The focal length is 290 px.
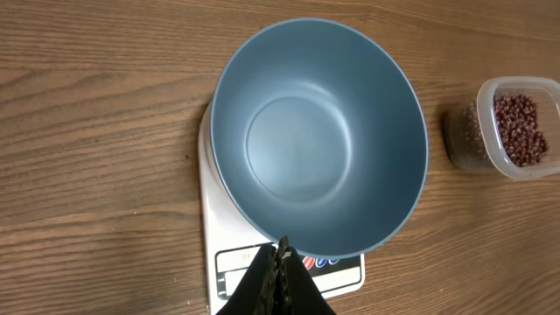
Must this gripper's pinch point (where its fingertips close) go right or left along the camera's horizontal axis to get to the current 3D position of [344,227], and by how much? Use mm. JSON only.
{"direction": "right", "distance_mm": 50}

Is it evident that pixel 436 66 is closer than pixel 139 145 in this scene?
No

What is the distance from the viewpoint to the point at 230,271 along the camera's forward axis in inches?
9.26

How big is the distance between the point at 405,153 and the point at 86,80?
0.892ft

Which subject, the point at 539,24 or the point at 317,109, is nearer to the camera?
the point at 317,109

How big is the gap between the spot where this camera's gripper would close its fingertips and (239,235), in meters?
0.151

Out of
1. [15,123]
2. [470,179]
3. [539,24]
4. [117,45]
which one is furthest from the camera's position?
[539,24]

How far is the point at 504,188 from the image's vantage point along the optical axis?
40.0 cm

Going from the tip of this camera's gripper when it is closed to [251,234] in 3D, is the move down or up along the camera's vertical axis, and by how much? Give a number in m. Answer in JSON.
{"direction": "down", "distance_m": 0.031}

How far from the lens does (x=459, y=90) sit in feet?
1.311

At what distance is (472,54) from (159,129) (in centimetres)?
44.9

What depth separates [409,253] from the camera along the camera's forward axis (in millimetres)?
324

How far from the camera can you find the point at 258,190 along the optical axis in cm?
22.7

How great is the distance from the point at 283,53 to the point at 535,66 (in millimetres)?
507

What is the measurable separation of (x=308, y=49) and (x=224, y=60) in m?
0.099

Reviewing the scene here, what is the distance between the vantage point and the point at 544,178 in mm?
436

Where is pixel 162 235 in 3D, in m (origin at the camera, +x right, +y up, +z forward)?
(-0.100, -0.065, 0.238)

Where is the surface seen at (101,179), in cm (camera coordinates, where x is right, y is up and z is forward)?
(-14.6, -1.8, 22.9)

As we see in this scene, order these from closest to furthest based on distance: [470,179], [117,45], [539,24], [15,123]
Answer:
1. [15,123]
2. [117,45]
3. [470,179]
4. [539,24]

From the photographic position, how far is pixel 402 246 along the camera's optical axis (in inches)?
12.70

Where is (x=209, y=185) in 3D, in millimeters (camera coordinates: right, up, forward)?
(-59, -23, 237)

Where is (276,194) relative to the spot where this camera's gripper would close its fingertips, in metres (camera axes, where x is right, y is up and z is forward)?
(-0.002, 0.003, 0.142)

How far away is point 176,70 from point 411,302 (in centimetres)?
34.8

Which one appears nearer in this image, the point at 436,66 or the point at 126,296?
the point at 126,296

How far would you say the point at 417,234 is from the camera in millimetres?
333

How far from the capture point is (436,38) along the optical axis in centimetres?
40.0

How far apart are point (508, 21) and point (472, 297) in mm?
443
